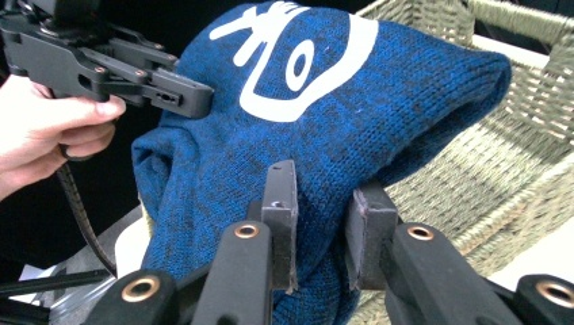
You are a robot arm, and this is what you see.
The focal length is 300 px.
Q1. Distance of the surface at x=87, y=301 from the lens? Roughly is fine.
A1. ~116 centimeters

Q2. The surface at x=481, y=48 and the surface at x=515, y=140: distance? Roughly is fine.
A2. ~11 centimeters

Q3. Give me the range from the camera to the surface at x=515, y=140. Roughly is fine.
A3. ~31 centimeters

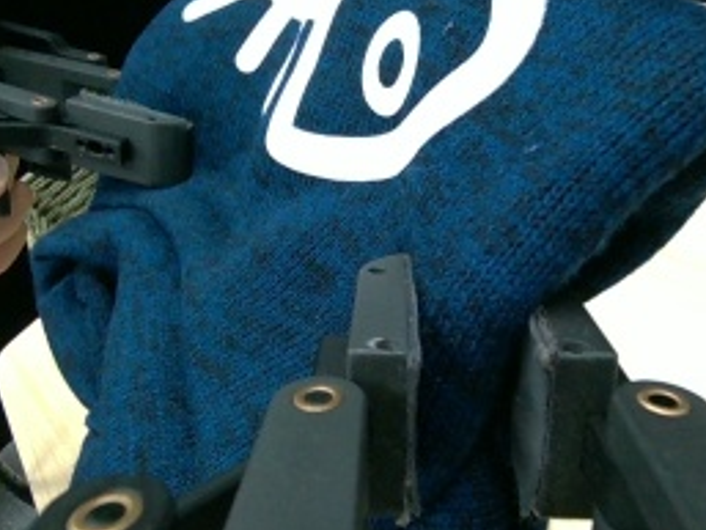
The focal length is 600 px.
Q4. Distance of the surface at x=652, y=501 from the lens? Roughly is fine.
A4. ~5 centimeters

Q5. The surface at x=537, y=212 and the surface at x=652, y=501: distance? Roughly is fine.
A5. ~4 centimeters

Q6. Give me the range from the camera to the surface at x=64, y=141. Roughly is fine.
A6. ~20 centimeters

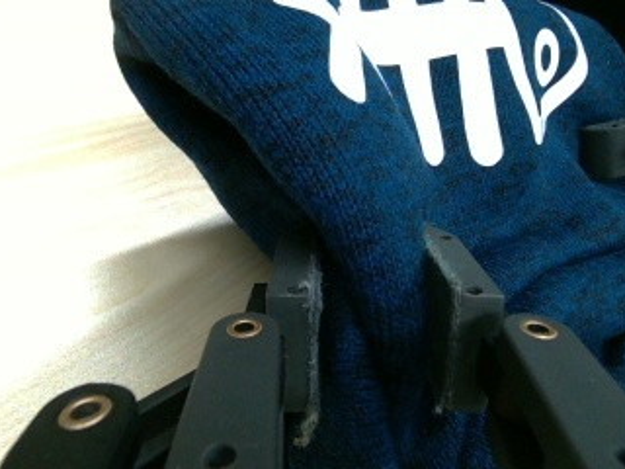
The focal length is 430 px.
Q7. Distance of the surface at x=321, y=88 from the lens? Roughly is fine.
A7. ~8 centimeters

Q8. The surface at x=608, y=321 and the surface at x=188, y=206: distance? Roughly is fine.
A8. ~14 centimeters

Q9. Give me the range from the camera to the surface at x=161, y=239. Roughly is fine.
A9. ~15 centimeters

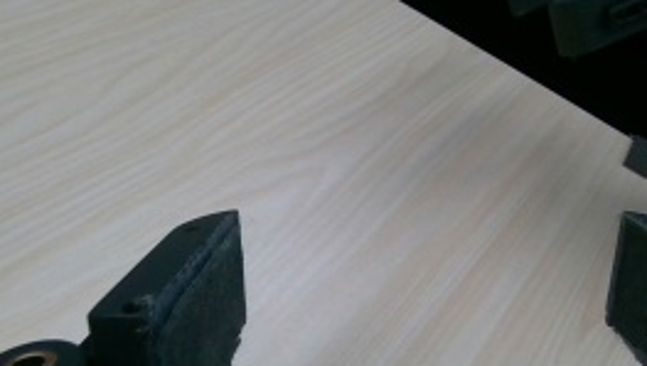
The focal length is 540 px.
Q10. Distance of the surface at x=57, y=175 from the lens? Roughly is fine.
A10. ~28 centimeters

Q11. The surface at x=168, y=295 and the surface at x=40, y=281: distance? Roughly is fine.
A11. ~20 centimeters

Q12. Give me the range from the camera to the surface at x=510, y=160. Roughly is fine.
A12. ~35 centimeters

